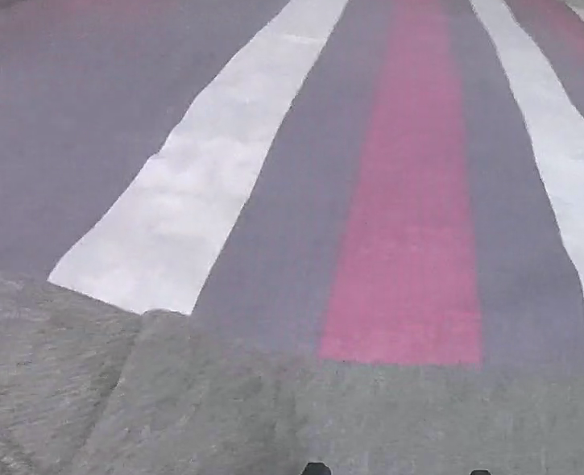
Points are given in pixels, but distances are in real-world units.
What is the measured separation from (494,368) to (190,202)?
12.9 cm

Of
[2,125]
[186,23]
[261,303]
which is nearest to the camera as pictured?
[261,303]

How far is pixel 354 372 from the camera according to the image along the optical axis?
0.550ft

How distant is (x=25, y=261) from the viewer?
193 mm

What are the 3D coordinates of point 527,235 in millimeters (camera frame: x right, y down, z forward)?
(101, -3, 246)

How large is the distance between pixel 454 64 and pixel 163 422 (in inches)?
14.89

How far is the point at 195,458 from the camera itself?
0.135 m

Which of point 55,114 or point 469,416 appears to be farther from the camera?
point 55,114

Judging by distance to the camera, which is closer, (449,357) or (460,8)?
(449,357)

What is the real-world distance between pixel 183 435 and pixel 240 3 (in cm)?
44.7

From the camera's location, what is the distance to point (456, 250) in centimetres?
22.9

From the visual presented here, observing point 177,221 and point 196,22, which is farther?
point 196,22

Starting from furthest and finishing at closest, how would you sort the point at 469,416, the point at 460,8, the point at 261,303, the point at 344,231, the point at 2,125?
the point at 460,8, the point at 2,125, the point at 344,231, the point at 261,303, the point at 469,416

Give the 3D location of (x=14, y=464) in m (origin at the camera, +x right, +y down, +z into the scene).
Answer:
(-0.070, 0.051, 0.129)

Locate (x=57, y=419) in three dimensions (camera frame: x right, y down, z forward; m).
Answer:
(-0.062, 0.044, 0.142)

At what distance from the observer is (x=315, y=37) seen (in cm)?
44.2

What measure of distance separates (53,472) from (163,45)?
12.59 inches

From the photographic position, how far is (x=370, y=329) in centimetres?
18.4

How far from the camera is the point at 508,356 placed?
0.594ft

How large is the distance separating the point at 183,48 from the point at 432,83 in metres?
0.167

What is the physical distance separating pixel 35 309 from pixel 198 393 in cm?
6.2

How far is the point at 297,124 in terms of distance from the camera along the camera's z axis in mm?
303

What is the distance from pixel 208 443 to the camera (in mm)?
139
